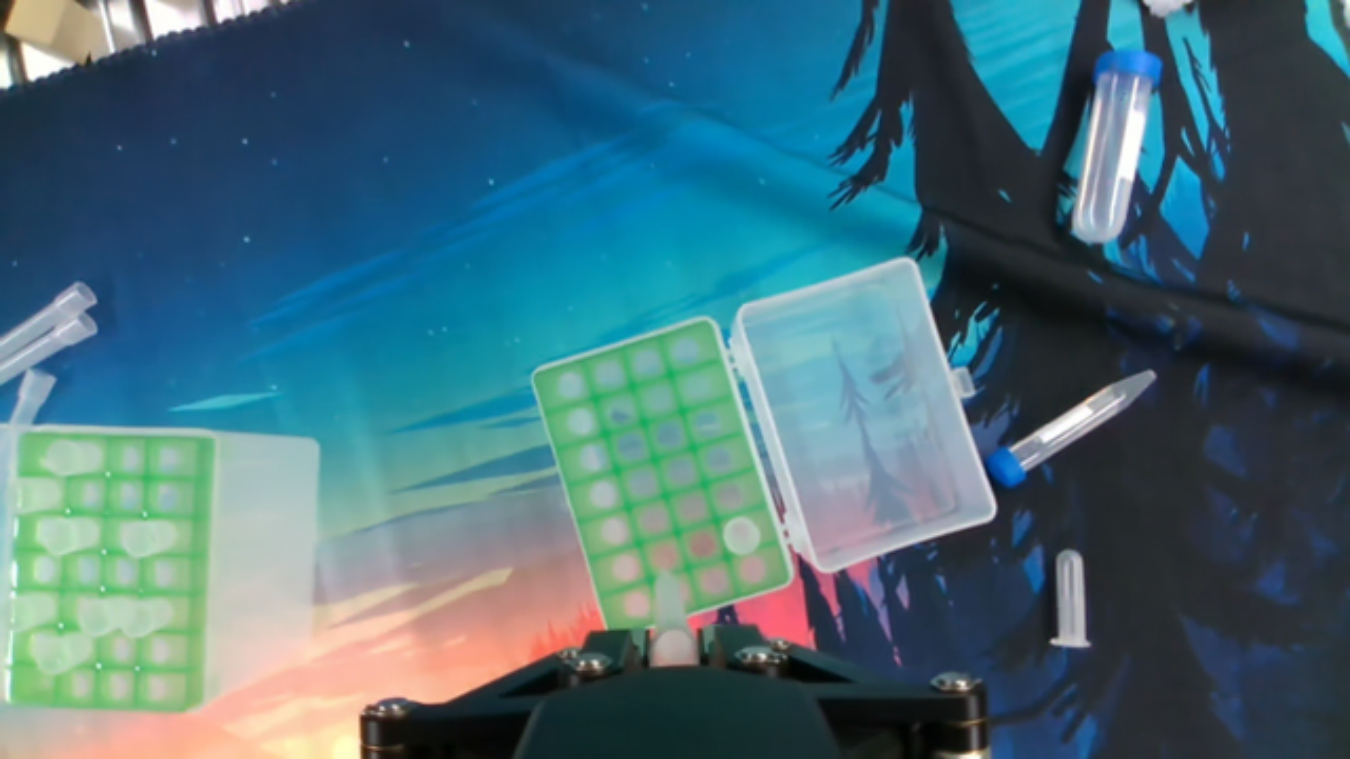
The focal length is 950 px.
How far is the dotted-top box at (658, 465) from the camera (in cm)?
41.5
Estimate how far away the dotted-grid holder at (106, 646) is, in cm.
41.5
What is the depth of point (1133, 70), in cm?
52.9
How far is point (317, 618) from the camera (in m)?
0.554
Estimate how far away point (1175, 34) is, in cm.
55.3
